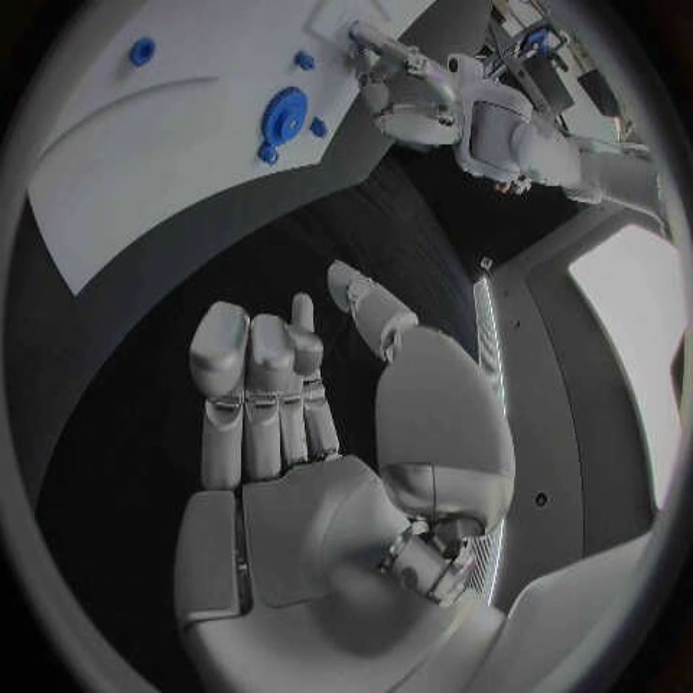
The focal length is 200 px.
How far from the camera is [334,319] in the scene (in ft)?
2.352

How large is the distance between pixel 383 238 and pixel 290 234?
0.671 m

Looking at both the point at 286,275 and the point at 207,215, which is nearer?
the point at 207,215

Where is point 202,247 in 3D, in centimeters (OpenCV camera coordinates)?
(-21.1, -12.1, 23.9)

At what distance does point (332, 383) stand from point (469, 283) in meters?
2.767

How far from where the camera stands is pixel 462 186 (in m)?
1.865

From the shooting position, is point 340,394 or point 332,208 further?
point 332,208

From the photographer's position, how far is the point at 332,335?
2.280ft

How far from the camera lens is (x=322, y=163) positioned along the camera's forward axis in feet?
1.145

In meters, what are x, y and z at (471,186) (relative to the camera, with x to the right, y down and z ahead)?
(1.647, -1.610, 1.811)

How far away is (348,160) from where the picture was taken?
43.1cm

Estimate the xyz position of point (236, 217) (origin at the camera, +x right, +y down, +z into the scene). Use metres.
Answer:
(-0.170, -0.168, 0.263)

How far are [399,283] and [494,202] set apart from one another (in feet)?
6.968

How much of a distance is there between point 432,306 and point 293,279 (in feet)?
3.545

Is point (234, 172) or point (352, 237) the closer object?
point (234, 172)

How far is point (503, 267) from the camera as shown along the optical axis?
2157 mm

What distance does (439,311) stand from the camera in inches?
54.95

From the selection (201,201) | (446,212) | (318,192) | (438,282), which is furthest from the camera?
(446,212)

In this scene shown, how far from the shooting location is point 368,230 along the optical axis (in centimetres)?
106.5

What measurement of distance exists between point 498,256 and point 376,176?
210.9 cm

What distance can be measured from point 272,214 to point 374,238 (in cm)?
84.9

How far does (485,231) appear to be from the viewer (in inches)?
80.89

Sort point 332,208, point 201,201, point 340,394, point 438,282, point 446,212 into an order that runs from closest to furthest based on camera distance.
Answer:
point 201,201, point 340,394, point 332,208, point 438,282, point 446,212
